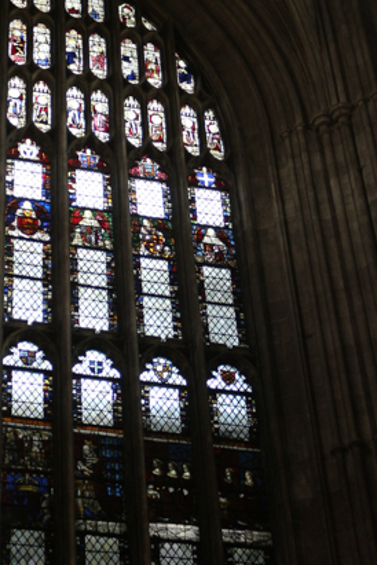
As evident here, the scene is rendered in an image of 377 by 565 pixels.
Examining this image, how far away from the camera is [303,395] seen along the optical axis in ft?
45.2

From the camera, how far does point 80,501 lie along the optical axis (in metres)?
12.7

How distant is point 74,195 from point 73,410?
9.83 ft

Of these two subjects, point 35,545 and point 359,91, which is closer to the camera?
point 35,545

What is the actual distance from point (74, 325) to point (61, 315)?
0.63ft

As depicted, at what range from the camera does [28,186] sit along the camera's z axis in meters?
15.1

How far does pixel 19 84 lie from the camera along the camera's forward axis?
1614 centimetres

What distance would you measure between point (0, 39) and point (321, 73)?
13.7ft

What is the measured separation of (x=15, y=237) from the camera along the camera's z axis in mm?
14570

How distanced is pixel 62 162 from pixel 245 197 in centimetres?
228

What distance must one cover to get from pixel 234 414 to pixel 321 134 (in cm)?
355

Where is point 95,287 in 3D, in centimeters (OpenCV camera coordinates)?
(-104, 6, 1443)

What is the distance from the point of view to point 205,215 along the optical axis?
15617 mm

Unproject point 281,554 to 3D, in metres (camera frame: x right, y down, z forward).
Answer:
(0.92, 2.71, 12.96)

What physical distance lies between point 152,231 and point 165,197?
64 cm

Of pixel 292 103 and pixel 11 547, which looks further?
pixel 292 103

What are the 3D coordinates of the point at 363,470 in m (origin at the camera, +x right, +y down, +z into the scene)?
(1.71, 1.84, 12.70)

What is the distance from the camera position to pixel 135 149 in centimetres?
1596

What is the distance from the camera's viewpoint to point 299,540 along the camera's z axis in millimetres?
12964

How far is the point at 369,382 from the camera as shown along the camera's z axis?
43.0 feet

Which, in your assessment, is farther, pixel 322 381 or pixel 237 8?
pixel 237 8
